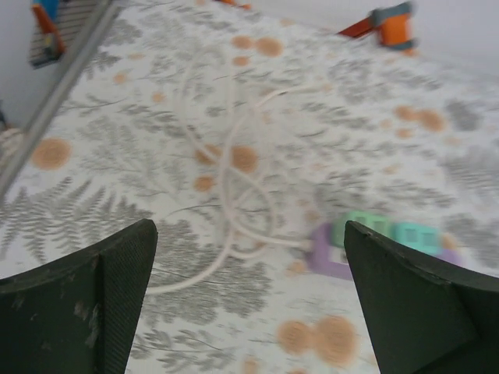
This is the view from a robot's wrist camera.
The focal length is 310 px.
(1) How big is the sideways gap from the hand to the purple power strip at (321, 264), and which way?
Solution: 7.3 centimetres to the right.
(2) Advance the TCP 3.4 centimetres along its approach direction: would it remain short of the purple power strip at (321, 264)?
Solution: Yes.
